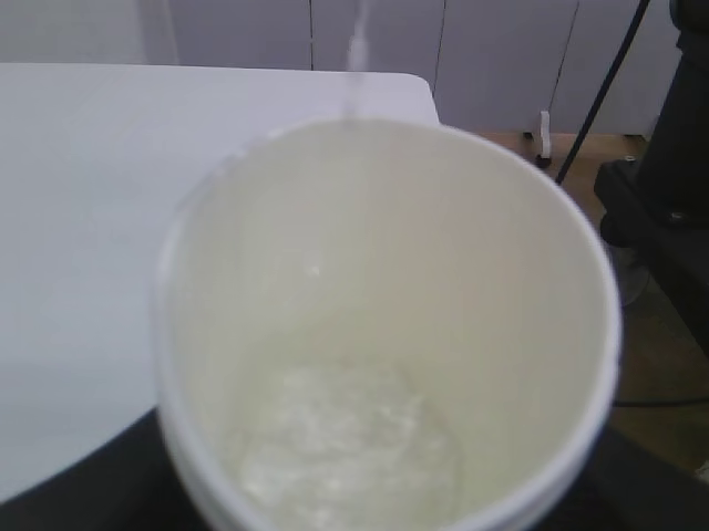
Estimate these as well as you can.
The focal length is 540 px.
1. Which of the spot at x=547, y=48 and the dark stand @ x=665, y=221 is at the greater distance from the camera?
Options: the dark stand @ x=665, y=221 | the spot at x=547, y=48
the spot at x=547, y=48
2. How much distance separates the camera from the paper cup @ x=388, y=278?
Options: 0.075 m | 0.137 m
0.137 m
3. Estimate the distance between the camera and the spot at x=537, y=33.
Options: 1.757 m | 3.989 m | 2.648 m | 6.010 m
1.757 m
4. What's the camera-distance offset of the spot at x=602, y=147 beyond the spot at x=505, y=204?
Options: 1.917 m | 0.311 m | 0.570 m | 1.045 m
1.917 m
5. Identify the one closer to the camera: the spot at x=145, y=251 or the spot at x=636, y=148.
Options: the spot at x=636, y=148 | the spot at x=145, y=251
the spot at x=145, y=251
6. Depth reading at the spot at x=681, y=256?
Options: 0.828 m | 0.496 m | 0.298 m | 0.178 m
0.298 m
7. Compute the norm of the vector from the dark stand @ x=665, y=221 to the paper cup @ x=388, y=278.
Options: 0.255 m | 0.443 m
0.255 m
